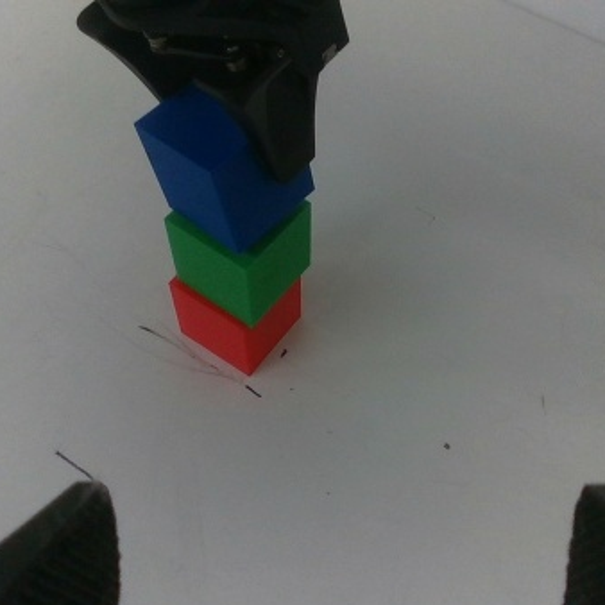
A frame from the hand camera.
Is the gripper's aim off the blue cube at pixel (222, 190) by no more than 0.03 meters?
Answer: No.
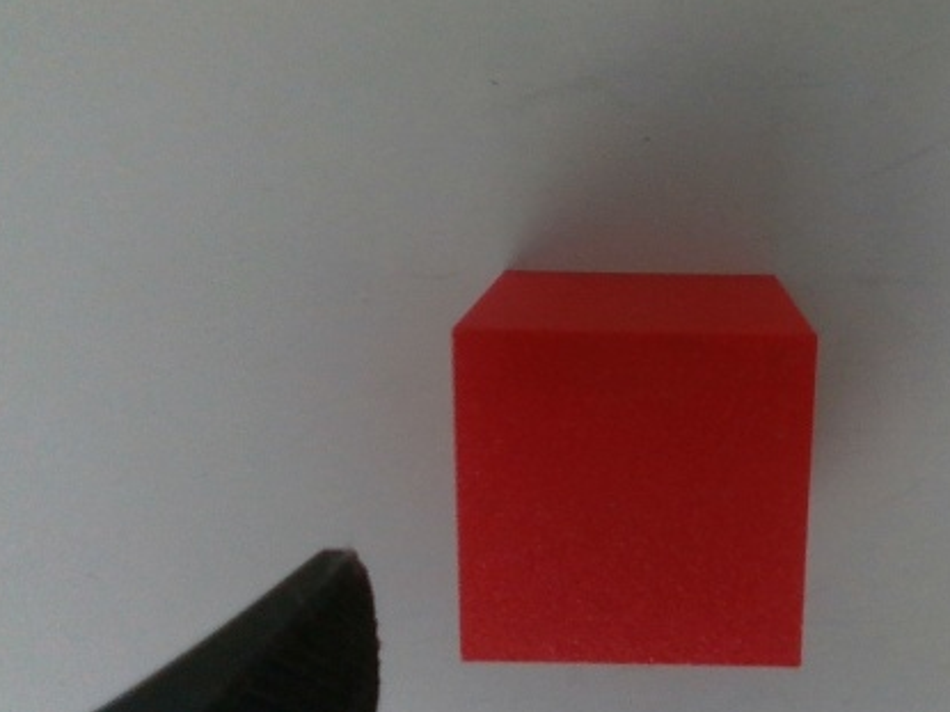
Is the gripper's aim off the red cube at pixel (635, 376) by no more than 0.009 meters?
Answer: No.
